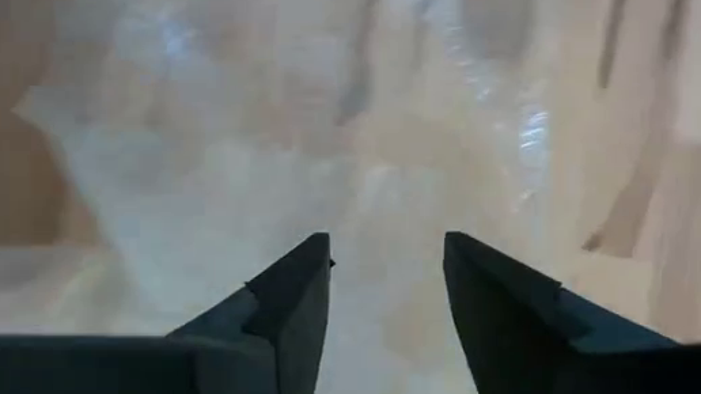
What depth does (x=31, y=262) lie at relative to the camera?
9.65 inches

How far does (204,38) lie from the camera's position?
271 mm

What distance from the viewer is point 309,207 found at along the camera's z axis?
0.889 ft

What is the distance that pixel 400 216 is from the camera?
267 mm

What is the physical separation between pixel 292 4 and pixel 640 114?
218mm

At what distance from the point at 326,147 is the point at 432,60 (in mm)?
83

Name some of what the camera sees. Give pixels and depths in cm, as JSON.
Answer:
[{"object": "wrap", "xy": [348, 110], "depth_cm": 26.9}]

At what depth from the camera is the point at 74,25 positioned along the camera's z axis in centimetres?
25.1

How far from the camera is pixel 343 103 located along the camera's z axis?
269 mm

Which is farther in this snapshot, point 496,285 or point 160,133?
point 160,133

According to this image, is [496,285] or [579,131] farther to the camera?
[579,131]

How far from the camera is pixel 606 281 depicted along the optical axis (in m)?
0.257

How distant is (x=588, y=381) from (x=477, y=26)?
25.2 cm

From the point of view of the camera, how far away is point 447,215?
266 millimetres

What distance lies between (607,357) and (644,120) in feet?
0.840

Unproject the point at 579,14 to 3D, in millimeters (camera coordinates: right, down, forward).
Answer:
(137, -110, 262)

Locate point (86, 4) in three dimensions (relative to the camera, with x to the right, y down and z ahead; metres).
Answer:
(-0.159, -0.116, 0.255)
